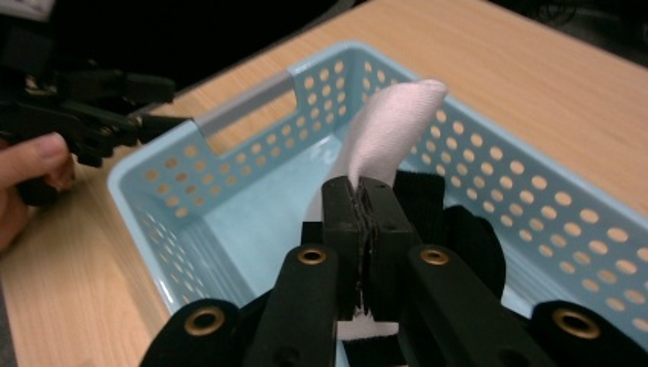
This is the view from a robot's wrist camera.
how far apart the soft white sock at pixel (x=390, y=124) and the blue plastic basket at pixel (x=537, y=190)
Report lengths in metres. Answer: 0.137 m
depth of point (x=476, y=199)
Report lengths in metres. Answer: 0.248 m
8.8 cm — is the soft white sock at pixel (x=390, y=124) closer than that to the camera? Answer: no
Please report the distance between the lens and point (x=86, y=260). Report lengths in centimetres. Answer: 26.5 cm
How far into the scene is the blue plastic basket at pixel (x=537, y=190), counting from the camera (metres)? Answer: 0.201 m
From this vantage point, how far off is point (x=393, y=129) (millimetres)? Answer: 120 mm
